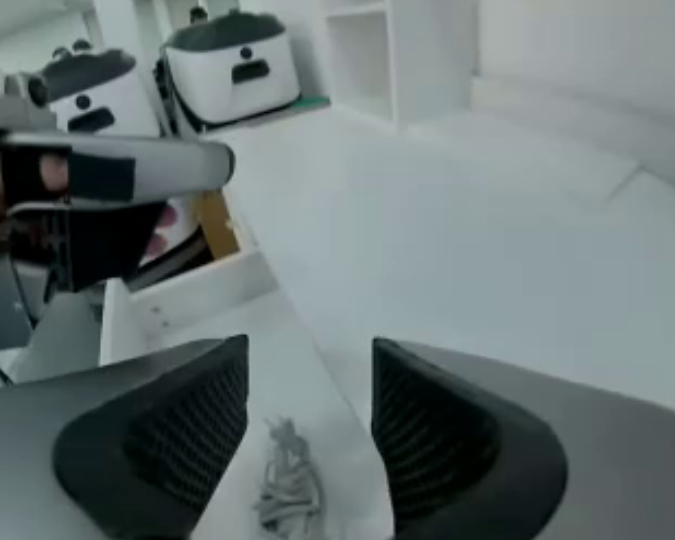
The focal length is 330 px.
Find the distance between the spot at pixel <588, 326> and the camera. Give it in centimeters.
26.4 cm

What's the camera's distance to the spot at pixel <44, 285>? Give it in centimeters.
13.2 cm

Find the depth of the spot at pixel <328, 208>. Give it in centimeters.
44.5 cm

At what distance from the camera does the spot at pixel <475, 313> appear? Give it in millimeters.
297 mm

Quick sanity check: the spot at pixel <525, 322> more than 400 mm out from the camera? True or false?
False

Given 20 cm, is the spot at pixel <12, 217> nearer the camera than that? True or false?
True

